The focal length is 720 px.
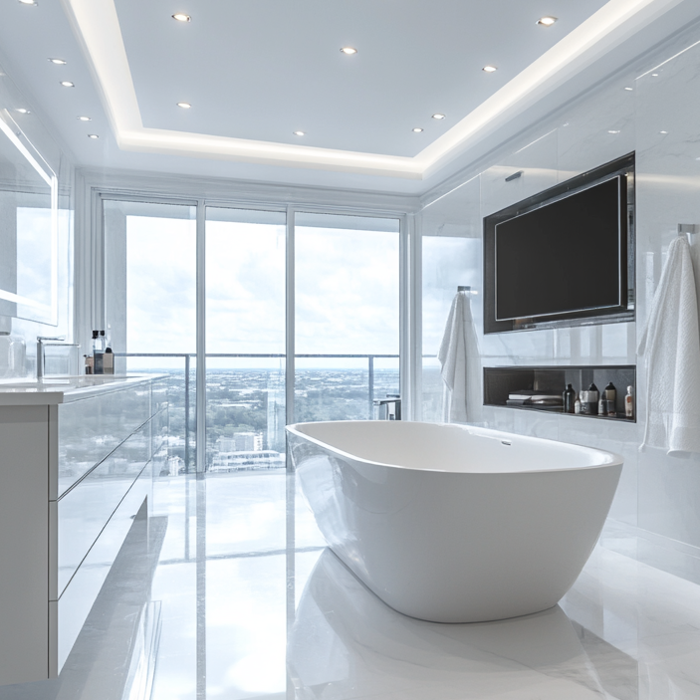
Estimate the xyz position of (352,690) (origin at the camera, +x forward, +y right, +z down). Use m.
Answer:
(1.94, 0.01, 0.91)

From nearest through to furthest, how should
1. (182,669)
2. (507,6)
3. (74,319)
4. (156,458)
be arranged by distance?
(182,669), (507,6), (156,458), (74,319)

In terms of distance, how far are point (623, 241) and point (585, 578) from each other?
156cm

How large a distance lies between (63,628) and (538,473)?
1.33m

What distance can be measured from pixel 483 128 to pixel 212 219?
2.31 meters

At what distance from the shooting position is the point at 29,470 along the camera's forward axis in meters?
1.63

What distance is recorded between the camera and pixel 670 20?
2.90 meters

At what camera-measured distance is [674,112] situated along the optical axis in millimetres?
3012

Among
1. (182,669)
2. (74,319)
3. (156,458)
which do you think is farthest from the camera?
(74,319)

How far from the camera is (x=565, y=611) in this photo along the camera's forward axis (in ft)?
8.20

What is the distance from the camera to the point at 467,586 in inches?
89.8

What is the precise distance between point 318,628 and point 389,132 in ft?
11.3

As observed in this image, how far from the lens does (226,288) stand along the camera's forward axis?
5782mm

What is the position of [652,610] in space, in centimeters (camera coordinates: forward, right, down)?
(251, 108, 93)

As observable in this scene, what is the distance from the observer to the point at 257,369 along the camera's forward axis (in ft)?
19.2

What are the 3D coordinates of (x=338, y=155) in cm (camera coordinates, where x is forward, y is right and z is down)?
(544, -8, -146)

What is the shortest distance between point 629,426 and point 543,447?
588 millimetres

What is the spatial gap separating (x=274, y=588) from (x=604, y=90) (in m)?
2.79

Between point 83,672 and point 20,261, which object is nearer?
point 83,672

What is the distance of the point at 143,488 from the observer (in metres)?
3.38

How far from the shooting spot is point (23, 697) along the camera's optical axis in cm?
197

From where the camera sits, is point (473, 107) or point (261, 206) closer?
point (473, 107)
